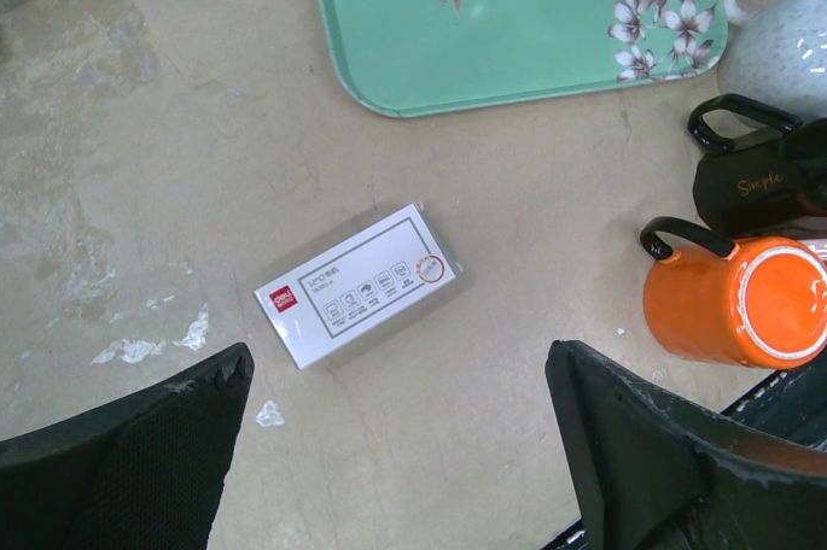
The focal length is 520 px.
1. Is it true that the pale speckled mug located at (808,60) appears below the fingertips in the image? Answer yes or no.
No.
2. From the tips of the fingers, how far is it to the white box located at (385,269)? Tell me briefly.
The white box lies roughly 0.17 meters from the fingertips.
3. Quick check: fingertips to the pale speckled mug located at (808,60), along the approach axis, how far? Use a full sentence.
Ignoring sideways offset, the pale speckled mug located at (808,60) is ahead of the fingertips along the approach axis by 0.25 meters.
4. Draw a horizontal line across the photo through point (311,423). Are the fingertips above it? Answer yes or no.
Yes.
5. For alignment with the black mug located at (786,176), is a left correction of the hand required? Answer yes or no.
No.
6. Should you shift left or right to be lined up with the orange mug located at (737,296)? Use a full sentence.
For alignment with the orange mug located at (737,296), the direction of travel is right.
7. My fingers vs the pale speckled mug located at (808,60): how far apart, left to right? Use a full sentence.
The arm's lateral step to align the jaws with the pale speckled mug located at (808,60) is 0.25 meters right.
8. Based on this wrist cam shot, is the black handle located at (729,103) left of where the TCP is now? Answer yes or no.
No.
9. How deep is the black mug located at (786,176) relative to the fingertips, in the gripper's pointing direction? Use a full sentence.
Projected onto the approach axis, the distance from the fingertips to the black mug located at (786,176) comes to 0.18 meters.
